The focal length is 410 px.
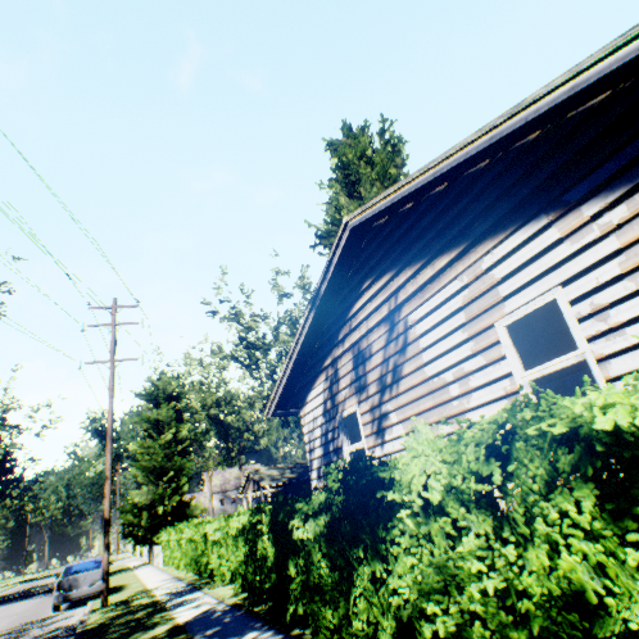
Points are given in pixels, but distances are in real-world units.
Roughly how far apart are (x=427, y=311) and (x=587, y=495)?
14.1 feet

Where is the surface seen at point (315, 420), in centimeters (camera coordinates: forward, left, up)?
(1054, 7, -255)

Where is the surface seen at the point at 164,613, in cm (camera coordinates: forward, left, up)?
(1085, 387, -746)

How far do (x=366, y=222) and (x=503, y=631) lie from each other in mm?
6505

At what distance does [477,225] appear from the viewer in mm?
5669

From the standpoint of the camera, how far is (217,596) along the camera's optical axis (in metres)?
11.7

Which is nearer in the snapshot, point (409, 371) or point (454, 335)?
point (454, 335)

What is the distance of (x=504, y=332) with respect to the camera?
5233 mm

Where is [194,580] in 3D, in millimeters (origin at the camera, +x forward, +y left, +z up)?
(17287, 5010, -10594)

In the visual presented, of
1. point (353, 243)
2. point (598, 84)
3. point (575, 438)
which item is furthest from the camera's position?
point (353, 243)

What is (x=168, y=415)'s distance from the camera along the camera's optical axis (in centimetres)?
3850

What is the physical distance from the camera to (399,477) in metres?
4.19

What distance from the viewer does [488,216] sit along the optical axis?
5.50 meters

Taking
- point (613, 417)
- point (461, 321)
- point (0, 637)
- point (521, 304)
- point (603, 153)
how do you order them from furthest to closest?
point (0, 637)
point (461, 321)
point (521, 304)
point (603, 153)
point (613, 417)

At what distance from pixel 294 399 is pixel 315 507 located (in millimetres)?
5768

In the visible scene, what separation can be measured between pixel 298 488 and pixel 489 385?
47.9m

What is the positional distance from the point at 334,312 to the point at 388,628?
6353mm

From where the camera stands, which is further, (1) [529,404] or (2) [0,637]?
(2) [0,637]

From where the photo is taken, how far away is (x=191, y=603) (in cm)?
1148

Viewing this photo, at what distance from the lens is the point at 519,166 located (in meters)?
5.05

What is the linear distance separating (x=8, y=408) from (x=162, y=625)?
169 ft

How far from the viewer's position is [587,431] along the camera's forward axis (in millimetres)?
2590

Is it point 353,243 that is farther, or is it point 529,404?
point 353,243
